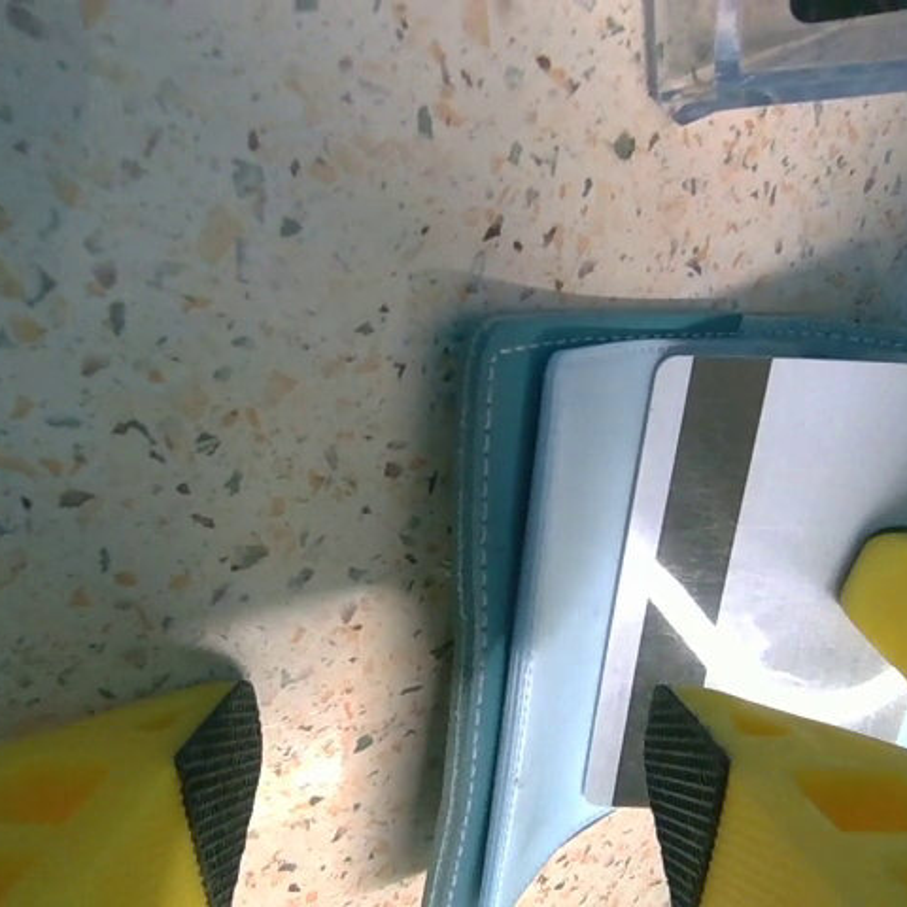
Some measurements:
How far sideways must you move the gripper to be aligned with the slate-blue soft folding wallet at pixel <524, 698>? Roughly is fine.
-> Right: 1 cm.
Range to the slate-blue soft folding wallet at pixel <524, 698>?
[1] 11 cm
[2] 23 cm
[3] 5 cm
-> [1]
